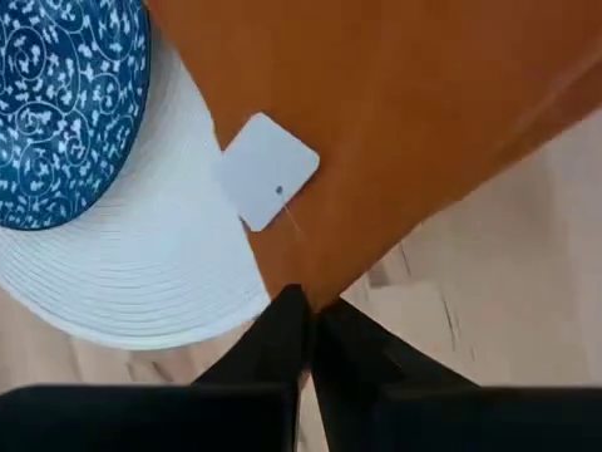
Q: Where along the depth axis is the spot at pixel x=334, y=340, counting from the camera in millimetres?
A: approx. 77 mm
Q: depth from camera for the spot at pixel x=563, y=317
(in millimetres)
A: approx. 195 mm
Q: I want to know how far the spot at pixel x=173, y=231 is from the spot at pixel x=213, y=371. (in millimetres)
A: approx. 190 mm
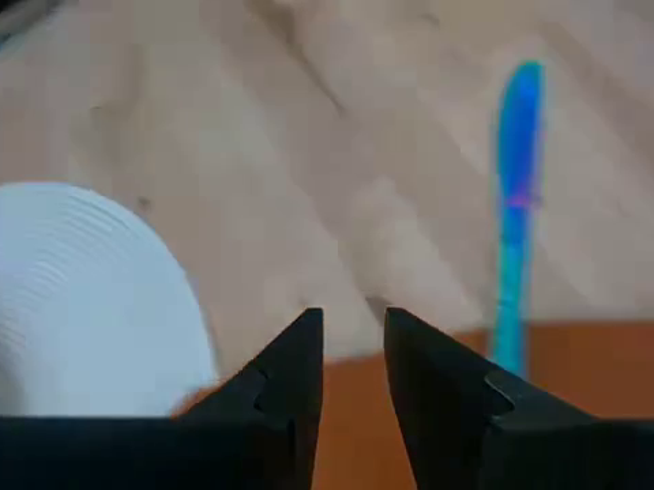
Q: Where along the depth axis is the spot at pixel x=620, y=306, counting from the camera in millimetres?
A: approx. 202 mm
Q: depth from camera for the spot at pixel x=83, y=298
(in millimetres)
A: approx. 265 mm
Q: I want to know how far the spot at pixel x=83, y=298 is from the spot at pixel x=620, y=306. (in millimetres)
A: approx. 288 mm
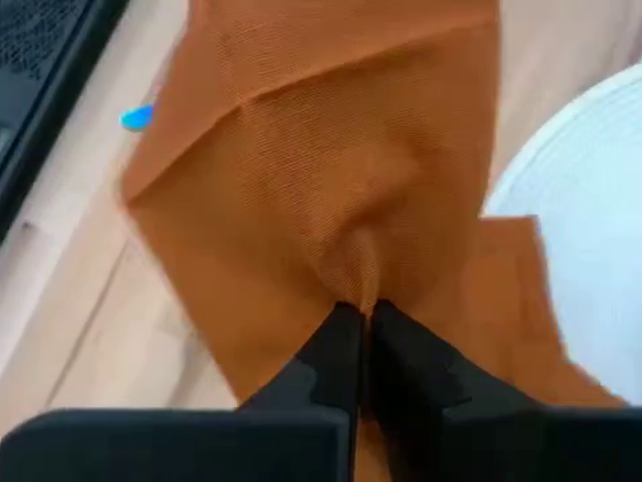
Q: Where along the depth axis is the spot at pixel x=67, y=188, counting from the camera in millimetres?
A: approx. 333 mm
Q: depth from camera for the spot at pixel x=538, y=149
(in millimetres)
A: approx. 276 mm
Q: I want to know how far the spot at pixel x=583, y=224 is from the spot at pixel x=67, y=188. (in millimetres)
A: approx. 365 mm
